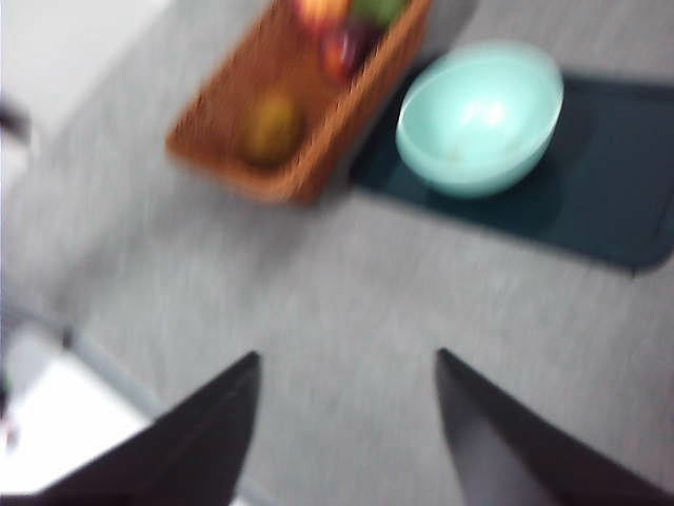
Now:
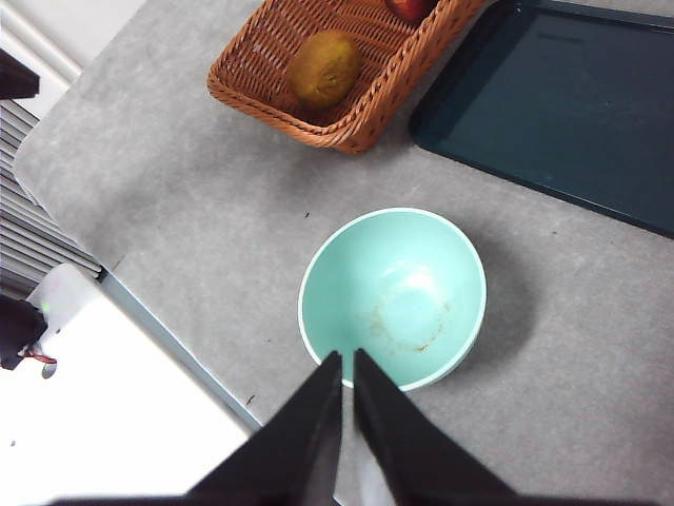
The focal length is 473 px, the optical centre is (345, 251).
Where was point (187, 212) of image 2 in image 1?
[149, 271]
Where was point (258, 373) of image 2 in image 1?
hidden
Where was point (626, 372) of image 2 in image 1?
[548, 378]
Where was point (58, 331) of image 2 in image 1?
[27, 398]
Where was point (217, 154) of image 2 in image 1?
[175, 214]
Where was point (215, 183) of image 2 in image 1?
[174, 242]
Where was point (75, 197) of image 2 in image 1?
[38, 266]
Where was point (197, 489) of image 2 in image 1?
on the gripper
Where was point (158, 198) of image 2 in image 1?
[120, 260]
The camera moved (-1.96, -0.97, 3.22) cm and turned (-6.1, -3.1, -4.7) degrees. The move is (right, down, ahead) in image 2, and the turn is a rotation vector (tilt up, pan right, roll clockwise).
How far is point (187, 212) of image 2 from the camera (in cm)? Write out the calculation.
Match in image 1: (149, 271)
Lens distortion: small
With the camera's turn undone = (149, 271) rotated by (6.1, 3.1, 4.7) degrees = (179, 206)
Shift in x = 179 − 187 = -8 px, too small to triangulate
Depth ≈ 47.2 cm
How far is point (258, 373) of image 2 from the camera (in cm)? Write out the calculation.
Match in image 1: hidden, so can't triangulate
Depth ≈ 36.5 cm
